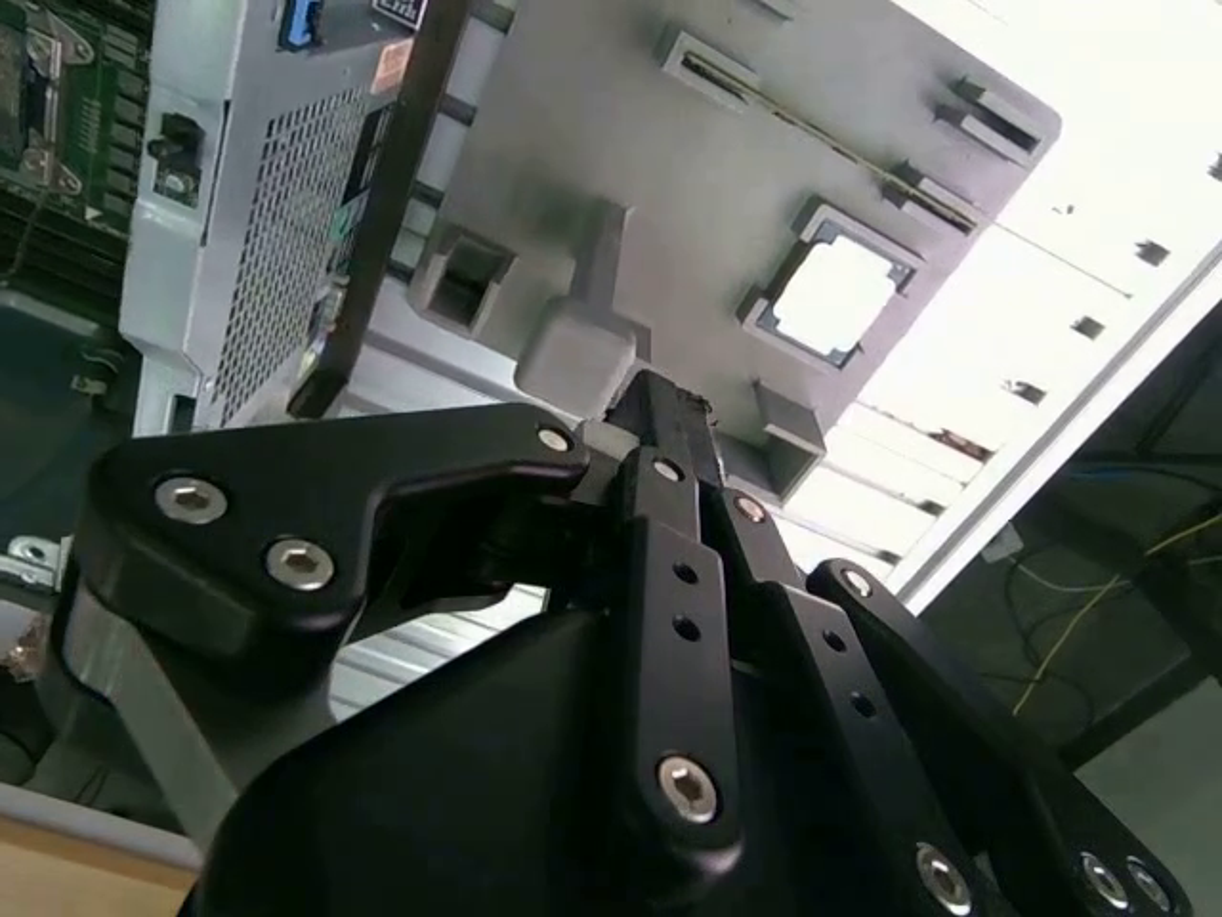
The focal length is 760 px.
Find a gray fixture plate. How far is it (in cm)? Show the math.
Location: (583, 123)
Opposite edges: (481, 100), (952, 269)
Apparent span = sqrt((952 - 481)^2 + (269 - 100)^2) = 500 px
Real span ≈ 21.9 cm
Depth = focal length * real span / apparent span = 760 * 21.9 / 500 = 33.3 cm
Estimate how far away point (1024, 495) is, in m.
0.408
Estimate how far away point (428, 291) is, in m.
0.316
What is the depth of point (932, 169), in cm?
31.7
